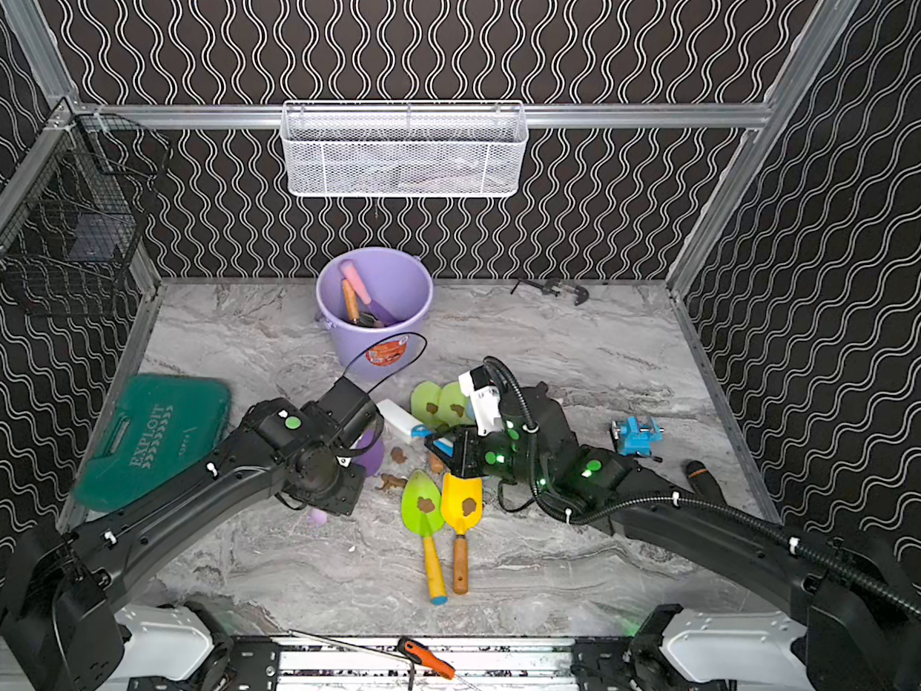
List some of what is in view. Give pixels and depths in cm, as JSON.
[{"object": "lime front trowel wooden handle", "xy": [351, 300], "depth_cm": 104.1}, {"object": "purple front trowel pink handle", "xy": [382, 314], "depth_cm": 112.8}, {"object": "lime front trowel yellow handle", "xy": [421, 505], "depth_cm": 90.9}, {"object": "small blue clamp tool", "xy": [638, 439], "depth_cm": 94.4}]
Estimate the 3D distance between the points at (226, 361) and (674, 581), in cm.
86.4
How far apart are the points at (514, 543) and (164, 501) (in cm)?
59.2
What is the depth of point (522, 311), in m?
1.19
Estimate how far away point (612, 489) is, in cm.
57.3
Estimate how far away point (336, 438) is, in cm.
60.8
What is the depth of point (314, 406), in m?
0.63
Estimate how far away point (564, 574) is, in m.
0.85
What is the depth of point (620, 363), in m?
1.10
